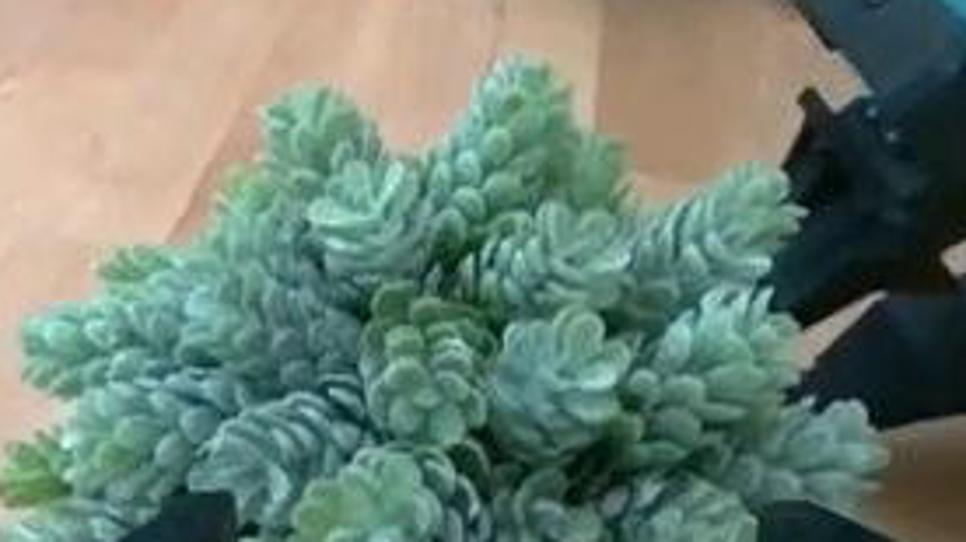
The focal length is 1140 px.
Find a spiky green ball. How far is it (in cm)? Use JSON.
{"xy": [453, 358], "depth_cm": 15.5}
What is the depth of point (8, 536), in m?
0.171
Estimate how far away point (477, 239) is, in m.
0.183
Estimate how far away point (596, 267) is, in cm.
16.8
